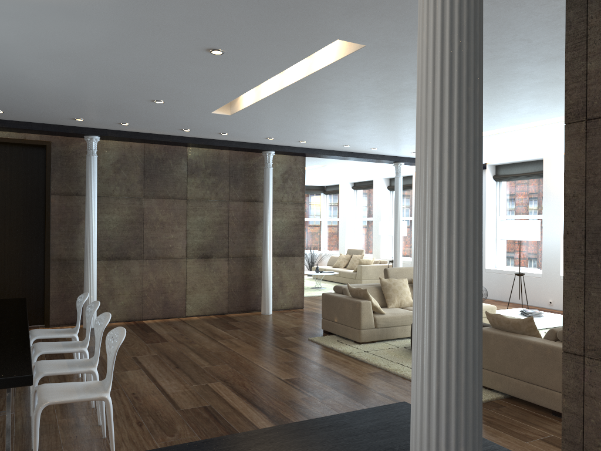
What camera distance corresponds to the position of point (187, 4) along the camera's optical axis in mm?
3384

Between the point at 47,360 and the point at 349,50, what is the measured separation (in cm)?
354

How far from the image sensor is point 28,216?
26.0ft

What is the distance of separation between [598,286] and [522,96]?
4.01m

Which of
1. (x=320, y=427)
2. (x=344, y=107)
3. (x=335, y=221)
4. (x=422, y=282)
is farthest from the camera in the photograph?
(x=335, y=221)

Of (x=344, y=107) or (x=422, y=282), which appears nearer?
(x=422, y=282)

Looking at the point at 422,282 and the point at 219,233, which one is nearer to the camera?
the point at 422,282

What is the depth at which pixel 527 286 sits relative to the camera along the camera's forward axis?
1067 cm

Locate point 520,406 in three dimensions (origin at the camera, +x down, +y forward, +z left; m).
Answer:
(1.59, 4.58, -1.94)

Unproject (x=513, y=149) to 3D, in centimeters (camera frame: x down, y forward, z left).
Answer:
(-137, 938, -384)

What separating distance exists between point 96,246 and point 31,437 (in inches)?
175

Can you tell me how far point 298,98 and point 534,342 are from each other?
345 cm

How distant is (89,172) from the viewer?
7836 millimetres

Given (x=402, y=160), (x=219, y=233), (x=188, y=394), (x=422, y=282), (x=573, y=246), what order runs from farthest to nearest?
1. (x=402, y=160)
2. (x=219, y=233)
3. (x=188, y=394)
4. (x=573, y=246)
5. (x=422, y=282)

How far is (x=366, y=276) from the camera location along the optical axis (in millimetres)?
13383

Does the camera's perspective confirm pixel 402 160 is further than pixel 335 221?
No

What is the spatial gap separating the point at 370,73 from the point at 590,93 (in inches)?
112

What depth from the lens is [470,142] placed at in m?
1.25

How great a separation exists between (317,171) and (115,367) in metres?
8.74

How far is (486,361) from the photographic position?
4984mm

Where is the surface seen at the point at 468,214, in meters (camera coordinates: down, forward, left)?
(-0.03, 1.24, -0.40)

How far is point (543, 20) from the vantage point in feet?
11.7

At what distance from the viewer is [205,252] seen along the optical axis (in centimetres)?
900
